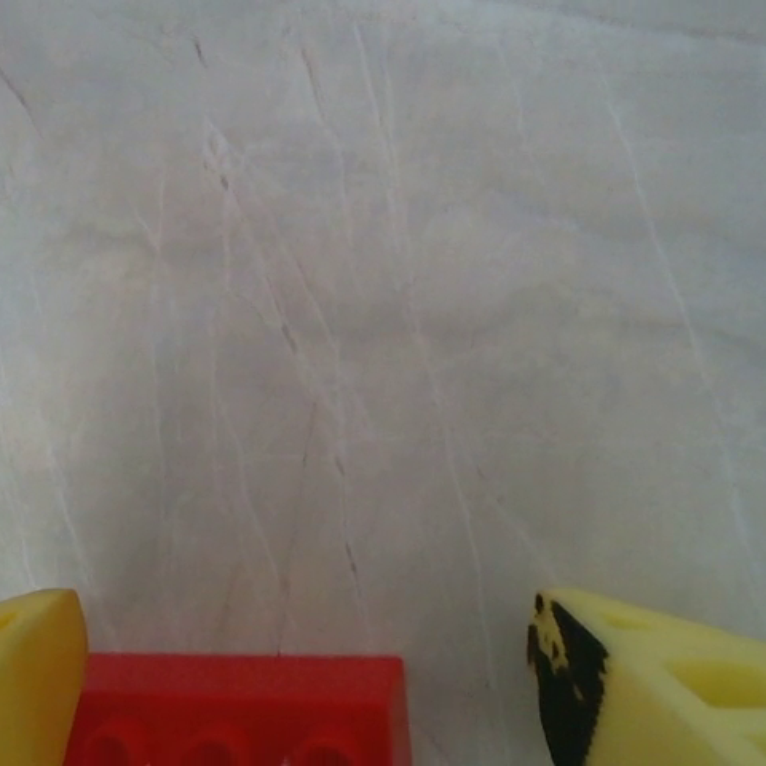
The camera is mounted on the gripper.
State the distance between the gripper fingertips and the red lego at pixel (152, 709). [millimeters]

26 millimeters

